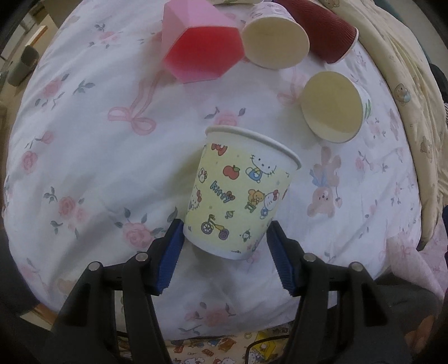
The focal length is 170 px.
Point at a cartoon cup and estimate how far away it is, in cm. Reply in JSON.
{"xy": [241, 193], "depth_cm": 8.9}
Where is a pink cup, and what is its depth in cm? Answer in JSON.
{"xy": [202, 48], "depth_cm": 9.8}
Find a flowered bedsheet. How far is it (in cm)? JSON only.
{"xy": [84, 146], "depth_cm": 10.7}
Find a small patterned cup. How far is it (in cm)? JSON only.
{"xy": [274, 42], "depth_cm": 12.3}
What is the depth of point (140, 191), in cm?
12.2
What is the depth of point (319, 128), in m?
0.154
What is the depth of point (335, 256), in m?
0.146
